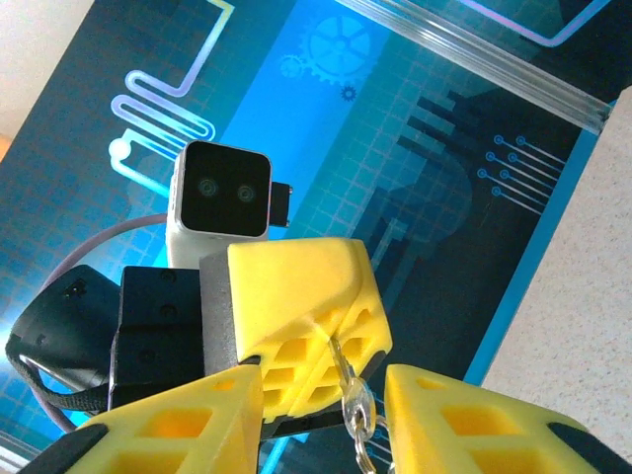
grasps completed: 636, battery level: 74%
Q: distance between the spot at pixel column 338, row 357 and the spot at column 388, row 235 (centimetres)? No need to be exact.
64 centimetres.
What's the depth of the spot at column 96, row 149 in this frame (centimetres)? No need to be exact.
72 centimetres.
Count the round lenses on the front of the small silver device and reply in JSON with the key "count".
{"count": 2}
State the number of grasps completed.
636 grasps
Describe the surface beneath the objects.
A blue and black mat with technology-themed graphics
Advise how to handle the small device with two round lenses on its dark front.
Gently, without touching the lenses
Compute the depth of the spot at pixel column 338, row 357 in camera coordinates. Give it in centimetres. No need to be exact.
10 centimetres.
